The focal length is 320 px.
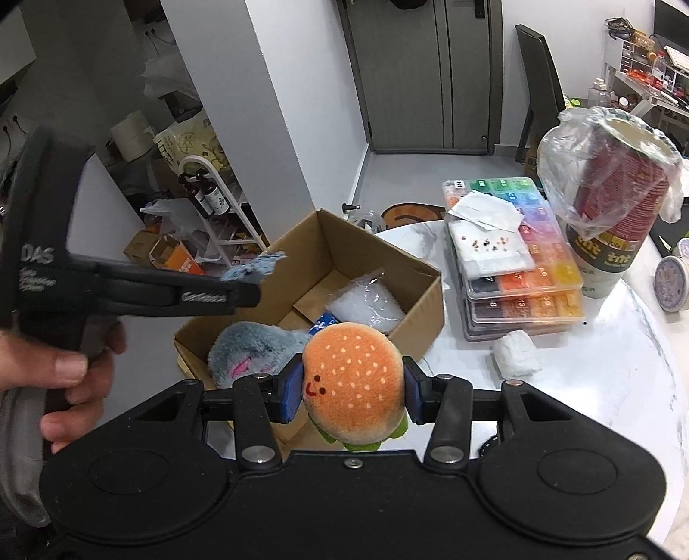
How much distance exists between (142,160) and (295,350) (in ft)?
5.757

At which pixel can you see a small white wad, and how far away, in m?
[517,360], 0.269 m

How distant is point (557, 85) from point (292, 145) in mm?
1116

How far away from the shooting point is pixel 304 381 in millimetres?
124

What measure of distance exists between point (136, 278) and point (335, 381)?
0.093 metres

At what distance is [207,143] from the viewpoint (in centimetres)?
92.0

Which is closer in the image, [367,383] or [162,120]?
[367,383]

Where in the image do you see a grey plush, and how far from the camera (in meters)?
[254,356], 0.271 meters

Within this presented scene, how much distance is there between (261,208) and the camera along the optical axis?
1117 millimetres

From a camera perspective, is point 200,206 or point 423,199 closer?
point 200,206

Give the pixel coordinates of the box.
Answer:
(414, 302)

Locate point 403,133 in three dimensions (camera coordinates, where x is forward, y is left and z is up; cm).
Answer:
(173.4, -29.7, 88.9)

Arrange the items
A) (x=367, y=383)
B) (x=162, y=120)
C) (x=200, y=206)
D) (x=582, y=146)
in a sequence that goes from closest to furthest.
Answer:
(x=367, y=383), (x=582, y=146), (x=200, y=206), (x=162, y=120)

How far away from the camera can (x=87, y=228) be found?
1.199 meters

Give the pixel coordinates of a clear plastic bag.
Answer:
[366,304]

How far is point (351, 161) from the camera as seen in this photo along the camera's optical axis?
152.0cm

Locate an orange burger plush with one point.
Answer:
(353, 384)

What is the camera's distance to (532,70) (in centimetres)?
106.2

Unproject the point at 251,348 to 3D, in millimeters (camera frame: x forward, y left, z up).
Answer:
(270, 90, -57)

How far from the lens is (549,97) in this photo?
1.017 m

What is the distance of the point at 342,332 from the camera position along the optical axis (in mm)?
134

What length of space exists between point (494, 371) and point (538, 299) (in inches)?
3.37
